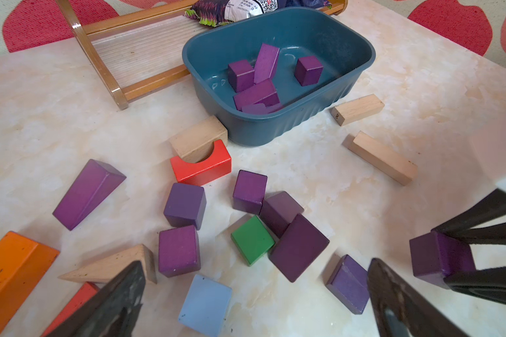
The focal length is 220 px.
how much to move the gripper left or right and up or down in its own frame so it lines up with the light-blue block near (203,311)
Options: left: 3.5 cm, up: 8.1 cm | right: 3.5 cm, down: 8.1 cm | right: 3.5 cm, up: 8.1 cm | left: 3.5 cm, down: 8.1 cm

left: 3.5 cm, down: 8.1 cm

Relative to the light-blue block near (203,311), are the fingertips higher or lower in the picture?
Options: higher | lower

higher

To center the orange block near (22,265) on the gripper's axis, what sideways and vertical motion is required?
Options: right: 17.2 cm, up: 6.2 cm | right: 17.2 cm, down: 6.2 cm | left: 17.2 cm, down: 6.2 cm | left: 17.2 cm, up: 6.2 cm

left: 17.2 cm, down: 6.2 cm

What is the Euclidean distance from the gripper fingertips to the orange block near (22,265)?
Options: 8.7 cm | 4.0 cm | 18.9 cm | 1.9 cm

18.9 cm

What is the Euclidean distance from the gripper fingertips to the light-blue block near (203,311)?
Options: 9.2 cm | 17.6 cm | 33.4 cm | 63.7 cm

9.2 cm

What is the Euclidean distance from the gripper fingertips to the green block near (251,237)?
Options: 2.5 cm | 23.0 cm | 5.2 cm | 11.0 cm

11.0 cm

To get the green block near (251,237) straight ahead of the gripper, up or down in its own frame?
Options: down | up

down

